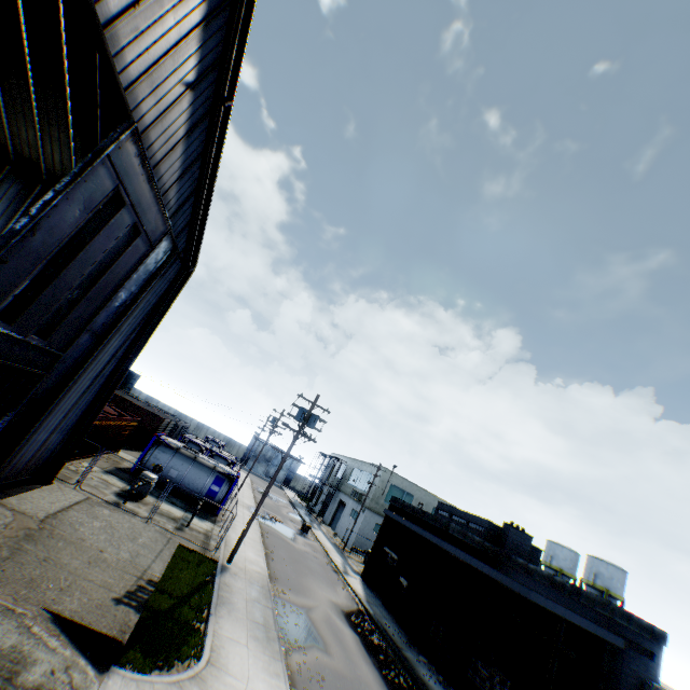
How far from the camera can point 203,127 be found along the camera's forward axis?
440 inches

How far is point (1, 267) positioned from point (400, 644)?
24.5 m

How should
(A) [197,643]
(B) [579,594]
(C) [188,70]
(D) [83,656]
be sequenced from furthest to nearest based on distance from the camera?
(B) [579,594] > (A) [197,643] > (C) [188,70] > (D) [83,656]

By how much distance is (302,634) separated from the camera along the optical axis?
49.8 feet

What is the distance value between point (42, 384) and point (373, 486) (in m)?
37.9

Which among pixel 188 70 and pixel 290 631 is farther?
pixel 290 631

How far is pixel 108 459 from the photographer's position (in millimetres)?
24672

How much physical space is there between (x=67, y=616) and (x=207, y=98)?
1447 cm

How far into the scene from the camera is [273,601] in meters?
16.8

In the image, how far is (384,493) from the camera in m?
42.0

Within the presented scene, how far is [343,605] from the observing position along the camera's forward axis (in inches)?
845

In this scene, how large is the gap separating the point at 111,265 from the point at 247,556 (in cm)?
1787

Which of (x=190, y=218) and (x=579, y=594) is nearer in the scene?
(x=190, y=218)

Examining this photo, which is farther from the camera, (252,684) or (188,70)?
(252,684)

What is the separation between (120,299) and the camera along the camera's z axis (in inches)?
483

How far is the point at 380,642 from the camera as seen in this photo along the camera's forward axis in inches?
742

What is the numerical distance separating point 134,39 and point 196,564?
61.7 ft

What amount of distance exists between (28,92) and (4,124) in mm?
2231

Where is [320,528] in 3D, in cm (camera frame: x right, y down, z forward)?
(-307, 2329, 4372)

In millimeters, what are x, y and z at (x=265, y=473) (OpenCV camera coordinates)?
(-16322, 26537, 71062)

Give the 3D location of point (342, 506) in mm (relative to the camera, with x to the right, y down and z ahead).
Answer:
(-386, 23082, 49406)

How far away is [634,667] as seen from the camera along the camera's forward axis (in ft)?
53.5

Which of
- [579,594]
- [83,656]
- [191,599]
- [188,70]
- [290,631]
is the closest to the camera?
[83,656]
